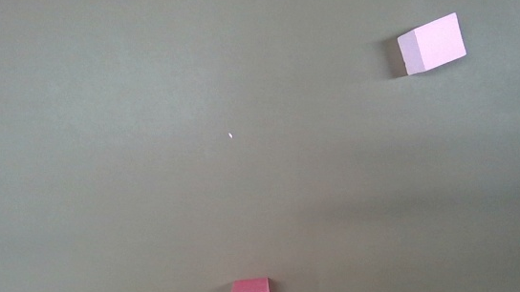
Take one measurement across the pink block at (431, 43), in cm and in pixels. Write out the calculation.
True span ≈ 5.9 cm
Edges: (424, 25), (440, 65)
Span in the image = √((440 − 424)² + (65 − 25)²) = 43 px
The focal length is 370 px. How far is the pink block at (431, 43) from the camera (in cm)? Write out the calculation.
Depth = focal length × true span / span in the image = 370 × 5.9 / 43 = 50.8 cm
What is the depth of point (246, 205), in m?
0.63
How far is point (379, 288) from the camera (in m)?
0.66
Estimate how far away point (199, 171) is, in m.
0.61
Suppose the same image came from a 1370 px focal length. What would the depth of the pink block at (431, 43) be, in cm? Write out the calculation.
Depth = focal length × true span / span in the image = 1370 × 5.9 / 43 = 188.0 cm
